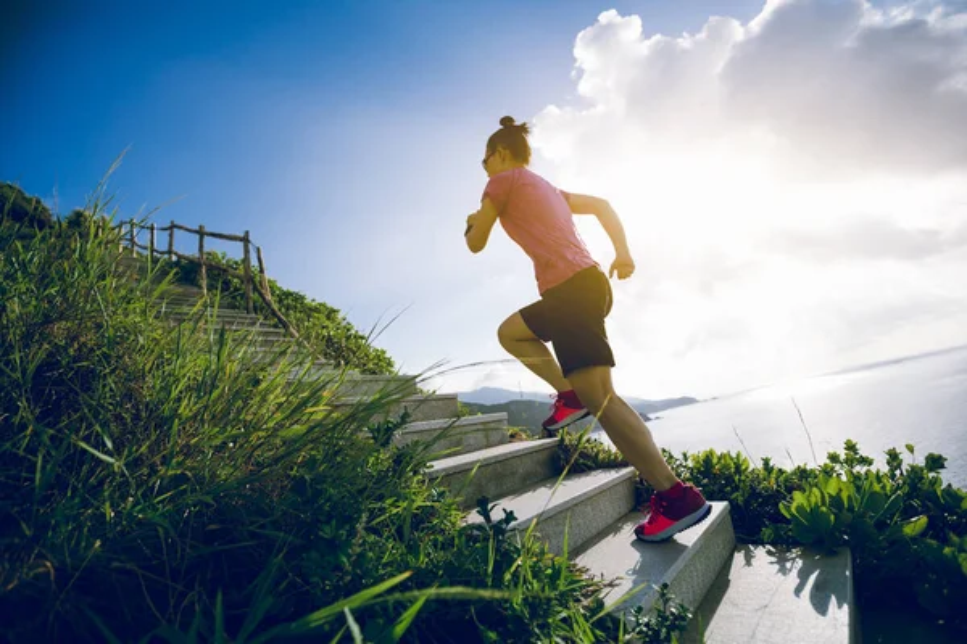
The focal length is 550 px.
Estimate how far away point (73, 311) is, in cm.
122.1
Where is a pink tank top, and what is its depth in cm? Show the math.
Location: (539, 224)
Edge pixels: (503, 173), (572, 274)
Size in the image = √((572 − 503)² + (274 − 173)²) = 122 px
Real size ≈ 44.2 cm
Depth = focal length × real size ÷ size in the image = 550 × 44.2 ÷ 122 = 199.3 cm
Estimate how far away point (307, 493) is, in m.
1.158
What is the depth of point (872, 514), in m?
1.794
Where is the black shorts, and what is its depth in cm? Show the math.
Location: (574, 321)
Edge pixels: (574, 274), (576, 369)
Size in the image = √((576 − 574)² + (369 − 274)²) = 95 px
Real size ≈ 31.9 cm
Depth = focal length × real size ÷ size in the image = 550 × 31.9 ÷ 95 = 184.7 cm
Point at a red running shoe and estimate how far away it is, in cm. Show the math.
Location: (672, 514)
Edge pixels: (635, 535), (703, 498)
Size in the image = √((703 − 635)² + (535 − 498)²) = 77 px
Real size ≈ 23.9 cm
Depth = focal length × real size ÷ size in the image = 550 × 23.9 ÷ 77 = 170.7 cm
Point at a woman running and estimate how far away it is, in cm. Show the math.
Location: (571, 316)
Edge pixels: (500, 119), (664, 538)
Size in the image = √((664 − 500)² + (538 − 119)²) = 450 px
Real size ≈ 155.3 cm
Depth = focal length × real size ÷ size in the image = 550 × 155.3 ÷ 450 = 189.8 cm
